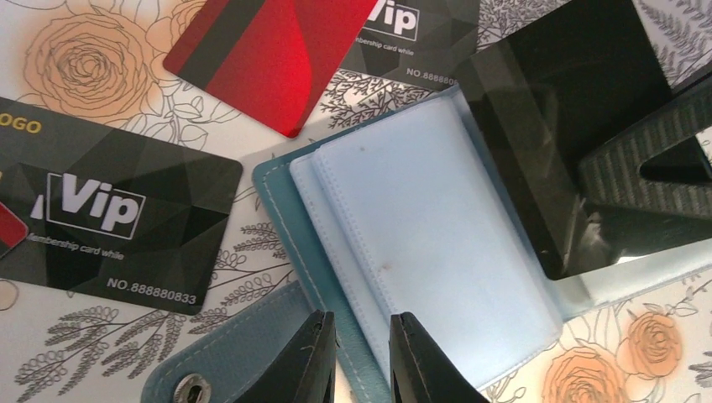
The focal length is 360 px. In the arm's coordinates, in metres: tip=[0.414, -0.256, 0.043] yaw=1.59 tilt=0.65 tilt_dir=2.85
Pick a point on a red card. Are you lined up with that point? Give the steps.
Red card: at (260, 49)
Where the gripper would land if lowered straight down: (348, 319)
Error right in the picture: about -0.031 m
Error up in the picture: about 0.097 m
Picture right, in the arm's axes = (cos(yaw), sin(yaw)) = (cos(1.59), sin(1.59)) = (-0.019, 1.000)
Picture up, in the arm's axes = (-sin(yaw), cos(yaw)) = (-1.000, -0.019)
Move = error right * picture right + error up * picture up = -0.031 * (-0.019, 1.000) + 0.097 * (-1.000, -0.019) = (-0.096, -0.033) m
Goal = tip + move = (0.414, -0.256) + (-0.096, -0.033) = (0.318, -0.289) m
Distance to move = sqrt((-0.096)^2 + (-0.033)^2) = 0.102 m
Lined up (within 0.02 m)? 0.102 >= 0.02, so no
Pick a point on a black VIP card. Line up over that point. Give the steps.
Black VIP card: at (119, 196)
Where the gripper would land if lowered straight down: (348, 319)
Error right in the picture: about -0.074 m
Error up in the picture: about 0.039 m
Picture right, in the arm's axes = (cos(yaw), sin(yaw)) = (cos(1.59), sin(1.59)) = (-0.019, 1.000)
Picture up, in the arm's axes = (-sin(yaw), cos(yaw)) = (-1.000, -0.019)
Move = error right * picture right + error up * picture up = -0.074 * (-0.019, 1.000) + 0.039 * (-1.000, -0.019) = (-0.038, -0.075) m
Goal = tip + move = (0.414, -0.256) + (-0.038, -0.075) = (0.376, -0.331) m
Distance to move = sqrt((-0.038)^2 + (-0.075)^2) = 0.084 m
Lined up before the move (within 0.02 m)? 0.084 >= 0.02, so no
